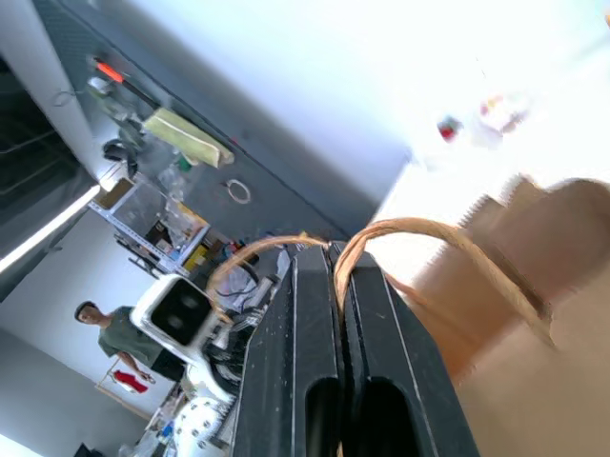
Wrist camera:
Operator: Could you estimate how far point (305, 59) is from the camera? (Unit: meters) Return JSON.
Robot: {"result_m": 0.875}
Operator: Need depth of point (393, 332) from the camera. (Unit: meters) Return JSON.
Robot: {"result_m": 0.065}
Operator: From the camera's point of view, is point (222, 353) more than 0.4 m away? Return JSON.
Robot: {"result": false}
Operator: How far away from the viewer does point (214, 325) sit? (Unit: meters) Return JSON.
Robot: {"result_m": 0.279}
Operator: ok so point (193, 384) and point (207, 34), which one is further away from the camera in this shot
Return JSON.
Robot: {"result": "point (207, 34)"}
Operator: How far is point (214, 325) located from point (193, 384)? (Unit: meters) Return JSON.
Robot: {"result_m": 0.066}
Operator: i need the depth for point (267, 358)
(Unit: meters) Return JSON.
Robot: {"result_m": 0.063}
